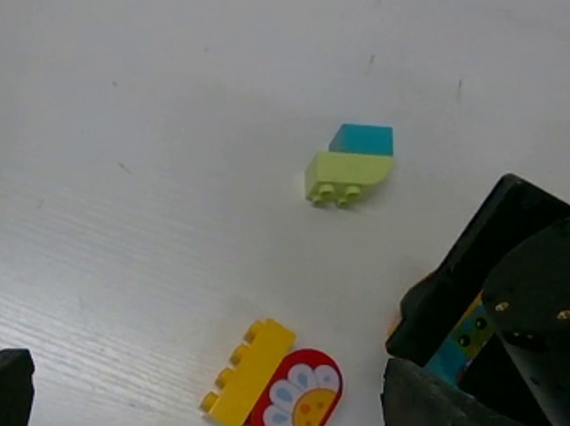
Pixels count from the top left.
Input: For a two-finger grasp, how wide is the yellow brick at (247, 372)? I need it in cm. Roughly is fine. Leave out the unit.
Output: 2
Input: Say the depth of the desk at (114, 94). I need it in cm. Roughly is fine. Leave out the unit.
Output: 41
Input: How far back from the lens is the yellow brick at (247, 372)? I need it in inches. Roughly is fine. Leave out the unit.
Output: 14
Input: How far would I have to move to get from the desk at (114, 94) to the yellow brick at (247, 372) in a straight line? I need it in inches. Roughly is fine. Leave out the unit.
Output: 8
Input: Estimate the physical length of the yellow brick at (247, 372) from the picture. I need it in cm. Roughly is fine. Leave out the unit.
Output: 6
